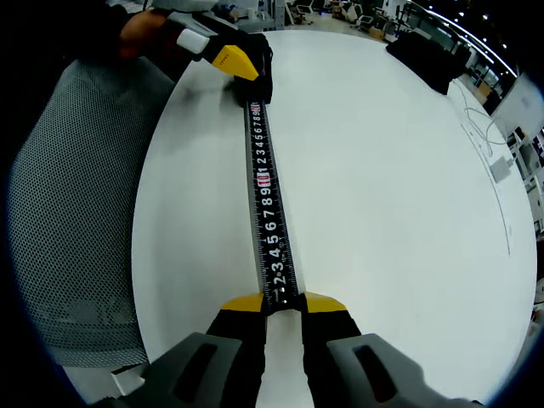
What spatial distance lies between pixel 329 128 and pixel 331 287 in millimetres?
162

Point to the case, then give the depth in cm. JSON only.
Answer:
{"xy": [256, 81], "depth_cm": 16.3}

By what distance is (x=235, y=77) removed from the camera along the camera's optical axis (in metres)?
0.18

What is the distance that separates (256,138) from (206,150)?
2.35 inches

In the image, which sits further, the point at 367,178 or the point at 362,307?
the point at 367,178

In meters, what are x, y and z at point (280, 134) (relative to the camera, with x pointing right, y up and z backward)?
(0.001, 0.078, -0.180)

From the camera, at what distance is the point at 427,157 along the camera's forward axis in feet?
0.56

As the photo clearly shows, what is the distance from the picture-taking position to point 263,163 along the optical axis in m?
0.15

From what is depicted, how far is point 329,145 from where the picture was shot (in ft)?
0.57

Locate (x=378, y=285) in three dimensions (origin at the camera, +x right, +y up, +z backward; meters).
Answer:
(0.085, -0.065, -0.127)

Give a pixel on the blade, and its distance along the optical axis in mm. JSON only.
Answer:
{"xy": [268, 213], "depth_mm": 136}

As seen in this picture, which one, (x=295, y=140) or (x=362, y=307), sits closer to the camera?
(x=362, y=307)

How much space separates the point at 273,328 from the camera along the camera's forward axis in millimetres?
119

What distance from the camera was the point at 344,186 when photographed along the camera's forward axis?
6.22 inches

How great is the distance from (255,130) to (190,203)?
92mm

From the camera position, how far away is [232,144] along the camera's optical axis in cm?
17.7

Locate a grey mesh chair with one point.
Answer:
[77,213]

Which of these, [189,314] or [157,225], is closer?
[189,314]

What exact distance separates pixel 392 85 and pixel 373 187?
25.3cm

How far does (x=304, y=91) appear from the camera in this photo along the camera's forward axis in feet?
0.68
